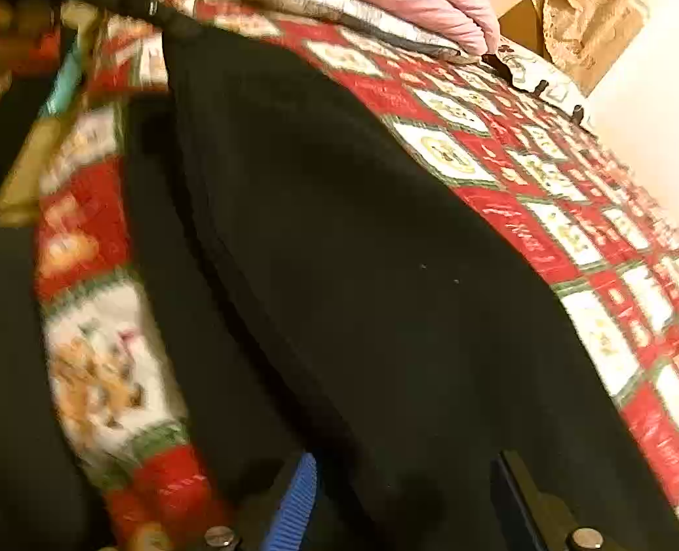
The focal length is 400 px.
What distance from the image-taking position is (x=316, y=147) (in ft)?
0.70

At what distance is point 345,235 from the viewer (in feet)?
0.59

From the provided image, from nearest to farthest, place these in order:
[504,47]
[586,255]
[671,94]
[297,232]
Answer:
1. [297,232]
2. [586,255]
3. [504,47]
4. [671,94]

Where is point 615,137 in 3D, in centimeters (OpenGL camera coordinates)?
(144.9, 85.0, -175.1)

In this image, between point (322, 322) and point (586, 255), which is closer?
point (322, 322)

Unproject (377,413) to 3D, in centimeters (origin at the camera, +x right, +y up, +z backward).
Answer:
(1.2, -4.7, -13.1)

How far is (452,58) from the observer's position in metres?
0.72

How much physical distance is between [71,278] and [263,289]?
4.08 inches

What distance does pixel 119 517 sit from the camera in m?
0.12

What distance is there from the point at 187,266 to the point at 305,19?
507mm

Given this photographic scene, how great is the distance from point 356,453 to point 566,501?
3.53 inches

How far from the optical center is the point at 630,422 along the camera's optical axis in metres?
0.19

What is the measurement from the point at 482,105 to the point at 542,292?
0.48 metres

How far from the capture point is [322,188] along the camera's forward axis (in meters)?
0.20

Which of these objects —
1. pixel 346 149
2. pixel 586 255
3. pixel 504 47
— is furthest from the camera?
pixel 504 47

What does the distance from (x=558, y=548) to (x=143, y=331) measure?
160mm

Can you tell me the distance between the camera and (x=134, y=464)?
120mm

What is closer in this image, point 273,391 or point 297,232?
point 273,391

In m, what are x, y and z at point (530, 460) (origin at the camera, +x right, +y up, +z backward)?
(0.074, -0.071, -0.132)

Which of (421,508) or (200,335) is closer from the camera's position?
(421,508)

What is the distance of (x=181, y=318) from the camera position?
0.15 m

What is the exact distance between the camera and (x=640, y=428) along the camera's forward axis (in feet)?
0.63

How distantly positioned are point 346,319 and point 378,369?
0.076 ft
